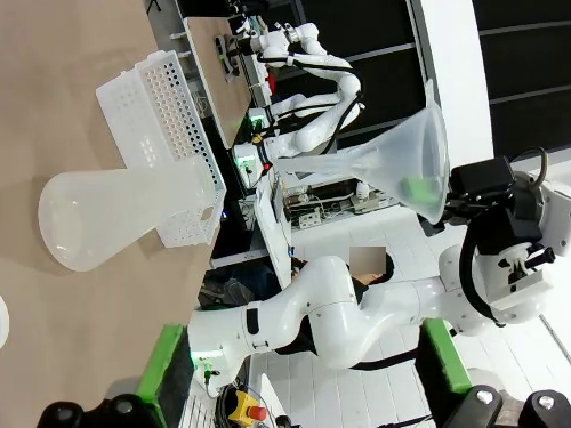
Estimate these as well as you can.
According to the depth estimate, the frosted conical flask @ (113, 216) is 0.4 metres from the camera.
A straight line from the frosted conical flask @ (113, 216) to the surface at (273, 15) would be 4.1 metres long.
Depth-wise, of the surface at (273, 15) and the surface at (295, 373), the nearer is the surface at (295, 373).
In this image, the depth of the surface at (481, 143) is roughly 4.4 metres.
